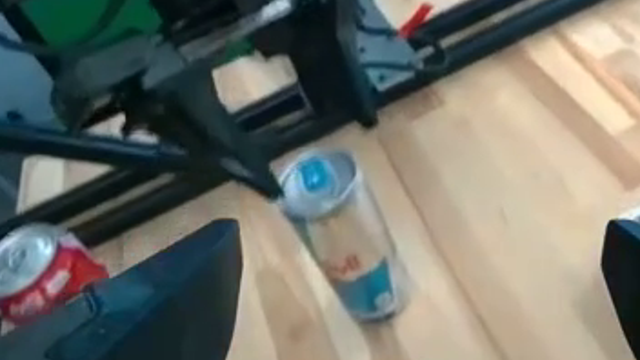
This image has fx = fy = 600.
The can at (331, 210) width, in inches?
2 inches

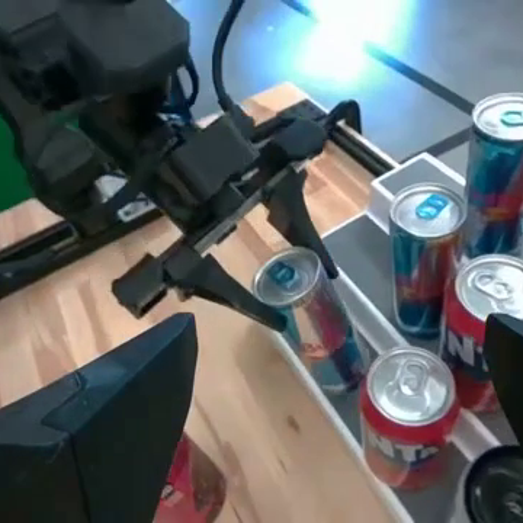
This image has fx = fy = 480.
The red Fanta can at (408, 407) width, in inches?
2 inches

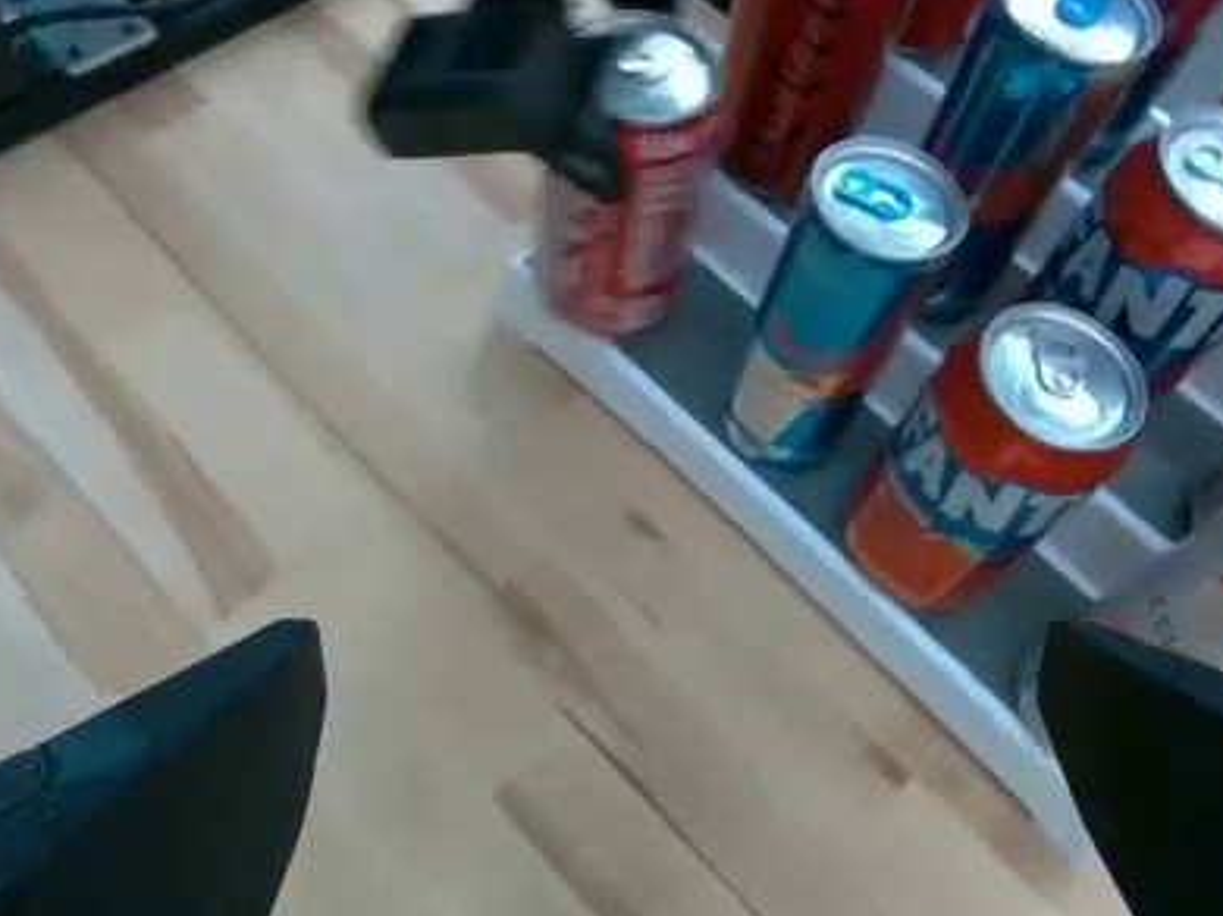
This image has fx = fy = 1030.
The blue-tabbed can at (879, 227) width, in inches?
2 inches

